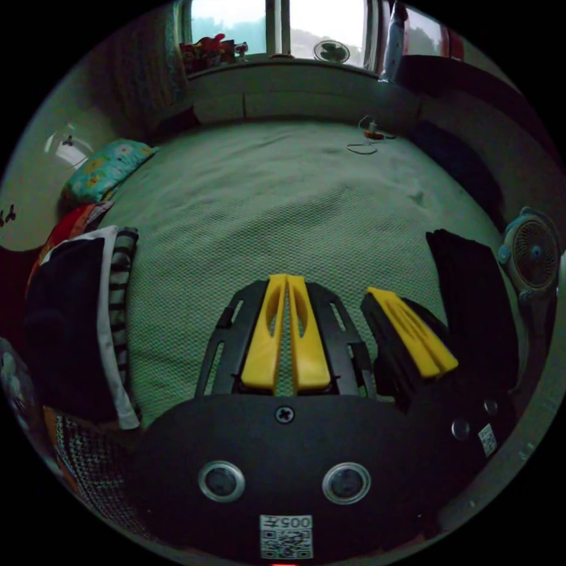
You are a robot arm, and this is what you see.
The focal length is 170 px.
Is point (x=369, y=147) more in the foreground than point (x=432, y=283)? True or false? False.
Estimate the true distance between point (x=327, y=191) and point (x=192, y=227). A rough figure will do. 363 mm.
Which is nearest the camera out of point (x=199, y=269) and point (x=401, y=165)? Point (x=199, y=269).
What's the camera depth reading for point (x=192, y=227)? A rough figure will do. 368 mm.
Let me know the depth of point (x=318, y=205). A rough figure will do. 388 mm.
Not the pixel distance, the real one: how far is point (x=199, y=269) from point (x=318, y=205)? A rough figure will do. 312 mm.
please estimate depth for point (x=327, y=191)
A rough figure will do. 414 mm.
